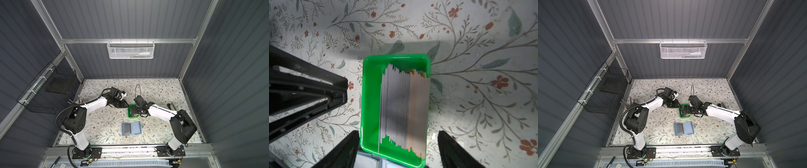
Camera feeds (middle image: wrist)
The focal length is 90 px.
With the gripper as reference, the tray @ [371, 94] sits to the left.
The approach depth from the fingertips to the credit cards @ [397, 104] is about 2.9 cm.
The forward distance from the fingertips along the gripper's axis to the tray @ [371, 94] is 6.1 cm.
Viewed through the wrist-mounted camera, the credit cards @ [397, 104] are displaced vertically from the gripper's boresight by 1.4 cm up.
